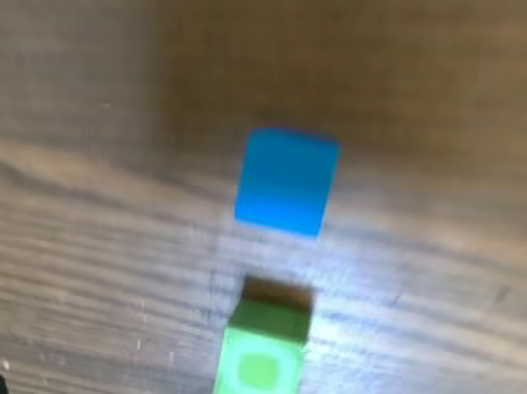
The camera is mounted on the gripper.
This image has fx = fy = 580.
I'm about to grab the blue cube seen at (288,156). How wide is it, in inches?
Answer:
1.0in or so.
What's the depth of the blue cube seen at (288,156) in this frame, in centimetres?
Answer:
16.9cm.
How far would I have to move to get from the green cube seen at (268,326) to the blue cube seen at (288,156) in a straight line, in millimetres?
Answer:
Straight line: 55mm.
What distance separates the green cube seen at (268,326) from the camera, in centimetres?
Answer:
Depth: 18.3cm.
